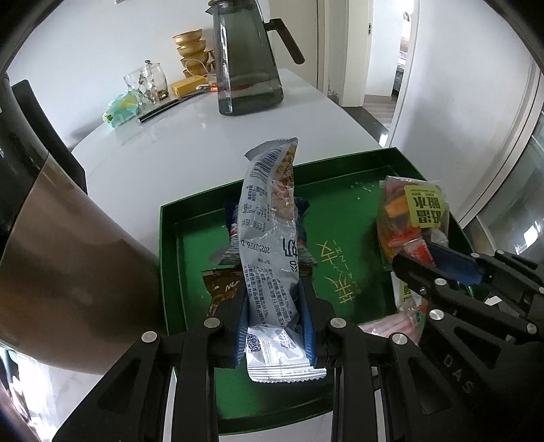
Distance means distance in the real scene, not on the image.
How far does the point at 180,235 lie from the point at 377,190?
238 mm

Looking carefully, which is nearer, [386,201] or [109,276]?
[109,276]

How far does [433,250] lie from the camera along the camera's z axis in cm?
11.9

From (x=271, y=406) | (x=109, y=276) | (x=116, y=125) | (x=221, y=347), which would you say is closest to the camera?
(x=221, y=347)

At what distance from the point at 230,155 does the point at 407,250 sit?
26.0 cm

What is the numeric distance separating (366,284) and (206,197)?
181mm

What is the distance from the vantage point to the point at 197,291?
18.3 centimetres

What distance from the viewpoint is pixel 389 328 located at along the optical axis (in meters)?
0.131

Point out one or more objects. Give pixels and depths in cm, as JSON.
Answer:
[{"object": "grey packet", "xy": [269, 238], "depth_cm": 11.8}]

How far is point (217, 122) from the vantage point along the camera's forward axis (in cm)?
35.2

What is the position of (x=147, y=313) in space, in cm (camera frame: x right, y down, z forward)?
(-9.6, 6.5, 13.0)

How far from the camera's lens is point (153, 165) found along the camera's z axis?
0.987 feet

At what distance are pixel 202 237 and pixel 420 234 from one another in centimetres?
20.8

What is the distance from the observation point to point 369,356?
2.49 inches

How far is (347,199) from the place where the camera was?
22.6 cm

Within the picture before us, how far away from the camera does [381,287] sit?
171 mm

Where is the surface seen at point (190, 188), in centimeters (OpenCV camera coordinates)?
(-11.0, -5.4, 26.1)

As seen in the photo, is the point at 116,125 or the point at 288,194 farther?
the point at 116,125
